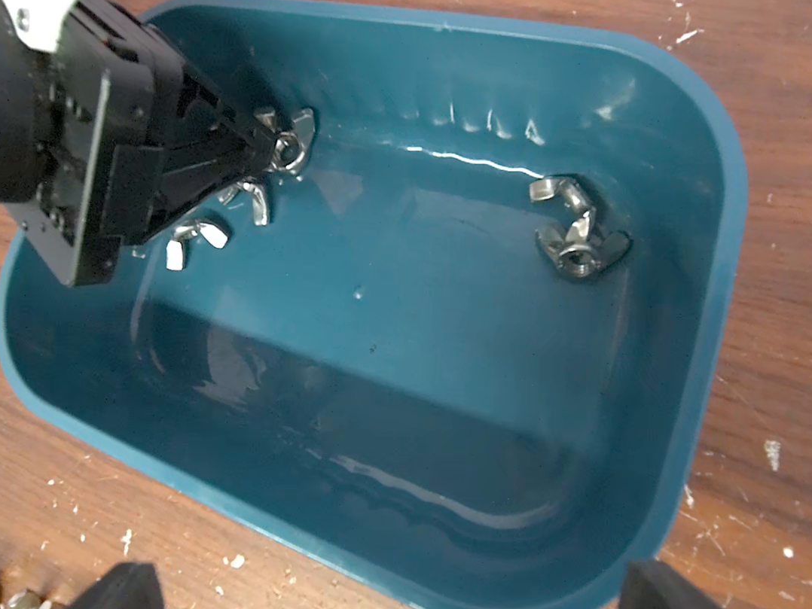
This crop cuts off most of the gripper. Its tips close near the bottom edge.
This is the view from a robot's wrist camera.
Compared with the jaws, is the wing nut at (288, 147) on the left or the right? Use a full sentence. The side of the gripper that the wing nut at (288, 147) is on is the left.
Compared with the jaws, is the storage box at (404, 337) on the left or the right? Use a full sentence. The side of the gripper that the storage box at (404, 337) is on is the right.
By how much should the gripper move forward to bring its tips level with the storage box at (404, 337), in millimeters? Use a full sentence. Along the gripper's pointing direction, the storage box at (404, 337) lies ahead of the fingertips by 128 mm.
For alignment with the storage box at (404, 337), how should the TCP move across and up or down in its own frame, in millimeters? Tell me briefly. The gripper should go 15 mm right and 22 mm down.
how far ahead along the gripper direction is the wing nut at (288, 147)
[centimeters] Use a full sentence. Projected onto the approach axis, the distance from the fingertips to the wing nut at (288, 147) comes to 19.3 cm.
